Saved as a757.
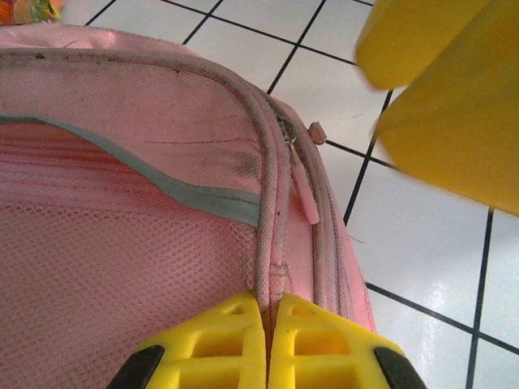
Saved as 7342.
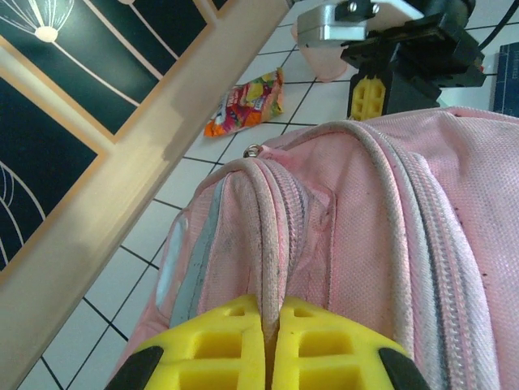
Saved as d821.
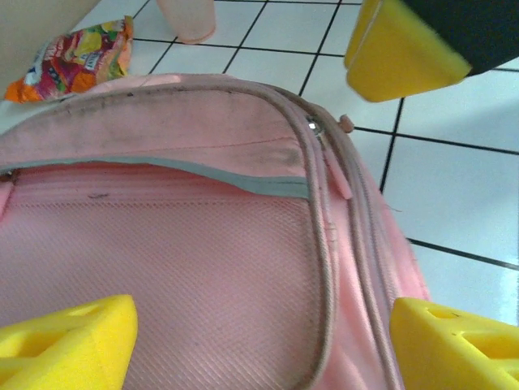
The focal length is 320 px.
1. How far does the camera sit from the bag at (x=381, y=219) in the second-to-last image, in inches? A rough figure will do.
4 inches.
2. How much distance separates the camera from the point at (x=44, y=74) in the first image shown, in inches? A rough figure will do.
5 inches.
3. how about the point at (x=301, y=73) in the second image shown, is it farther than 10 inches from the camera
Yes.
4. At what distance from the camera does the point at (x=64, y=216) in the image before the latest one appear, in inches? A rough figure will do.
21 inches.
